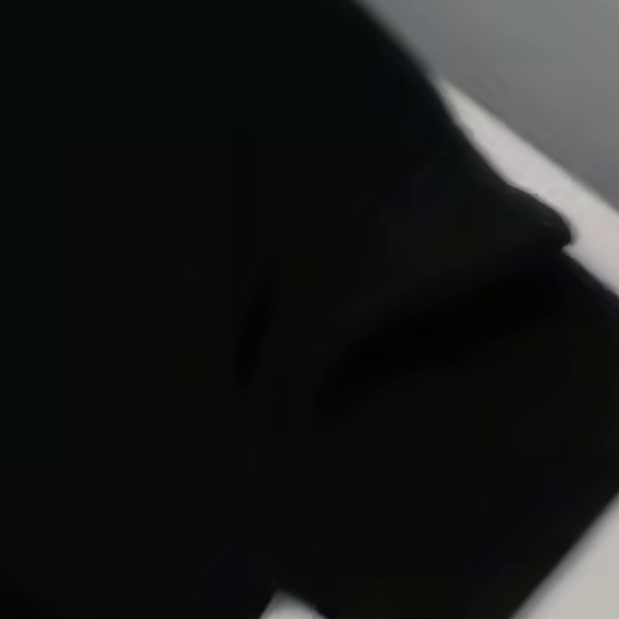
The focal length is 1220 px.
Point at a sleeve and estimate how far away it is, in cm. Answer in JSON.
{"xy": [484, 394], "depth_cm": 49.2}
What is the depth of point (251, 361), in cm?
47.0
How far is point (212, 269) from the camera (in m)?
0.478
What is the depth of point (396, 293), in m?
0.477
